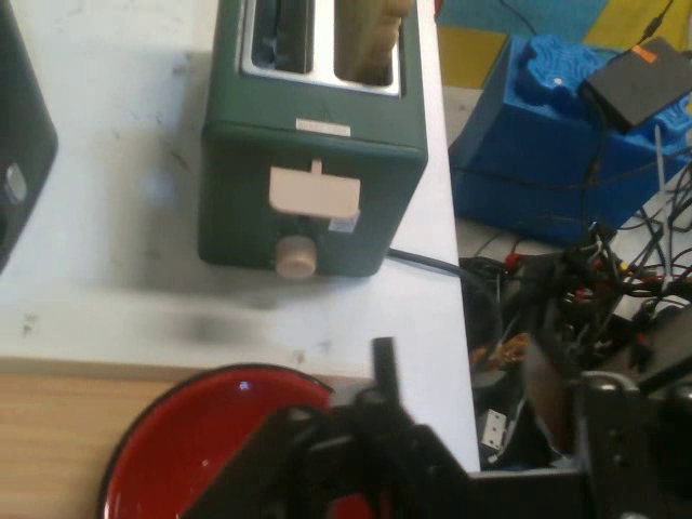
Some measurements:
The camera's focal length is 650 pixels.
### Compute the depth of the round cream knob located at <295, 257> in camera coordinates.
The camera is separated from the round cream knob located at <295, 257> by 0.431 m.

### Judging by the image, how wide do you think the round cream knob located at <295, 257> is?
Side to side, the width of the round cream knob located at <295, 257> is about 0.028 m.

